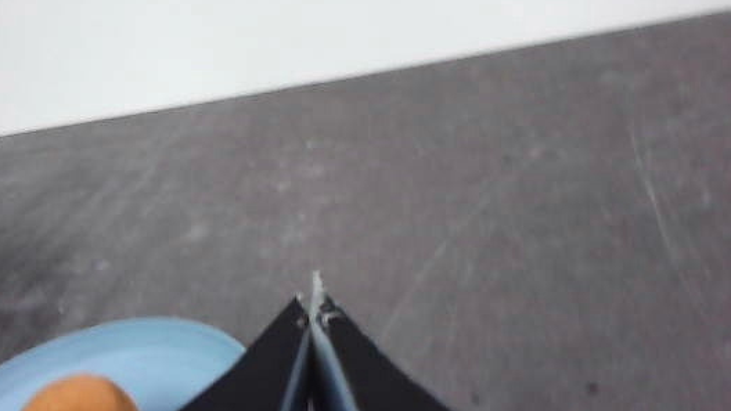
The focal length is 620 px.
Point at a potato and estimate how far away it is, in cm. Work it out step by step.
Pixel: (79, 406)
Opposite edges: (27, 403), (131, 401)
Size in pixels = sqrt((131 - 27)**2 + (403 - 401)**2) = 104 px
Physical size ~ 4.3 cm
Distance = focal length * physical size / size in pixels = 620 * 4.3 / 104 = 25.6 cm
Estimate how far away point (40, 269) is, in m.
0.500
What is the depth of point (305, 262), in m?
0.431
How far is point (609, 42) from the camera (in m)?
0.683
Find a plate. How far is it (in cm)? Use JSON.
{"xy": [134, 364], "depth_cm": 35.7}
